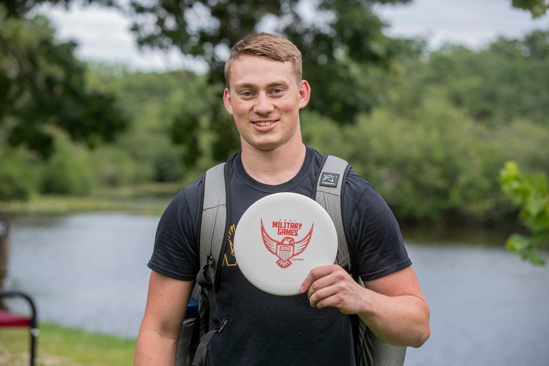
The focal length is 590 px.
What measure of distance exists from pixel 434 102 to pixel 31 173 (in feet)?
101

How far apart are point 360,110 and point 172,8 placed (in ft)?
11.9

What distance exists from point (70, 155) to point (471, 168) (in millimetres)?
33452

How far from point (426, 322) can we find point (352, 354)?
276 mm

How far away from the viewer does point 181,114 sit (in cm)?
1095

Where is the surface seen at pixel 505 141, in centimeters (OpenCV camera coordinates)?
(1601, -285, 4062)

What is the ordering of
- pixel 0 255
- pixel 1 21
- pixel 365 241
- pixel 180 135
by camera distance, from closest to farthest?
pixel 365 241
pixel 180 135
pixel 0 255
pixel 1 21

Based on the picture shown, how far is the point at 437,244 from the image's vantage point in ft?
101

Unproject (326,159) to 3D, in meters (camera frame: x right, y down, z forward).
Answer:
(0.18, -0.08, 2.01)

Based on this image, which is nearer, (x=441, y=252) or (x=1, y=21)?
(x=1, y=21)

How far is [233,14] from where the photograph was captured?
880 cm

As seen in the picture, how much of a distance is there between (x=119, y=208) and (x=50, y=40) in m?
33.9

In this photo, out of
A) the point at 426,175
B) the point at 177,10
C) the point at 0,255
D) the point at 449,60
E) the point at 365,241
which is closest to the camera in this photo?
the point at 365,241

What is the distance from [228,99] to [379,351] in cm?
104

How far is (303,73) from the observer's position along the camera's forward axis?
899 cm

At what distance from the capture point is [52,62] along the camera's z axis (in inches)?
394

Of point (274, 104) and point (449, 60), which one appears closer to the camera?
point (274, 104)

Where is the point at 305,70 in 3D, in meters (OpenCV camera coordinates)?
(0.49, -1.77, 9.22)

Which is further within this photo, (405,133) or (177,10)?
(405,133)

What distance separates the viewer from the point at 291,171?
203cm

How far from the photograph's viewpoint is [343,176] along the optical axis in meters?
1.93

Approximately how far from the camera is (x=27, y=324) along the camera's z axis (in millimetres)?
5211

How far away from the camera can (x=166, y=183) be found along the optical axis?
69.9 metres
